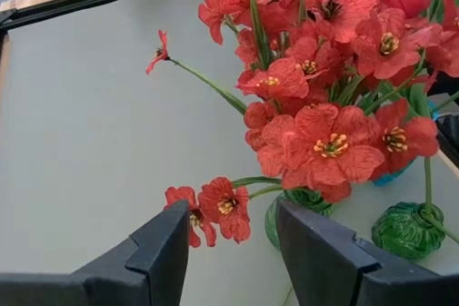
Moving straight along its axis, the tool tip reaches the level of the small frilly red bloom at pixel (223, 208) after 27 millimetres.
